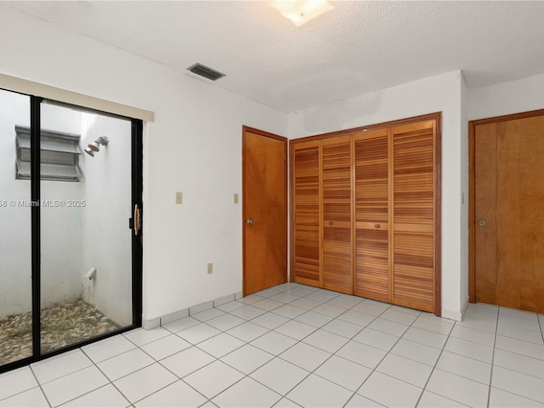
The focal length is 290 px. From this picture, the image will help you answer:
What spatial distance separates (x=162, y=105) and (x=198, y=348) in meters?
2.26

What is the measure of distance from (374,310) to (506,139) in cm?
248

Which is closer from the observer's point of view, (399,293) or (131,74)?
(131,74)

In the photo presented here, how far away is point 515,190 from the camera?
3289 mm

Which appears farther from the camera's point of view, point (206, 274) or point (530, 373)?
point (206, 274)

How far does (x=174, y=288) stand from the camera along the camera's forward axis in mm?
2911

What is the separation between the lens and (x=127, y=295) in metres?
2.75

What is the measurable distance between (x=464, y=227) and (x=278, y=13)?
2.82m

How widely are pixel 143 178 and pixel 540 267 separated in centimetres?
429

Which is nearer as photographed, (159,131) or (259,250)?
(159,131)

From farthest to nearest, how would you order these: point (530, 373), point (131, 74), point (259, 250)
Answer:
point (259, 250) > point (131, 74) > point (530, 373)

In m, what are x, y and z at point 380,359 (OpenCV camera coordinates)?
(0.83, 1.19, 2.20)

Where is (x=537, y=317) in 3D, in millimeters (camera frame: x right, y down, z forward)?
(2807, 1200, 3061)

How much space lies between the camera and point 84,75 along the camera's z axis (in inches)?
91.0

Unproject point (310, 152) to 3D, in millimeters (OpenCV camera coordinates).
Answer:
(556, -737, 4135)

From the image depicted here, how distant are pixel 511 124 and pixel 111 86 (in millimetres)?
4211

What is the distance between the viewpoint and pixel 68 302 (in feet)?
7.98

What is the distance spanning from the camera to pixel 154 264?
9.02 ft

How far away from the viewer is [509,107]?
330cm

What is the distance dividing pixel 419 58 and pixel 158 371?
3.45 meters

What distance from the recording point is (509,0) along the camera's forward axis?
1.94m

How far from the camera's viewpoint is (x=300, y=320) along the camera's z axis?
294 centimetres

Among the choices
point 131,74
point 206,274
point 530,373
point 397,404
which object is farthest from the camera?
point 206,274
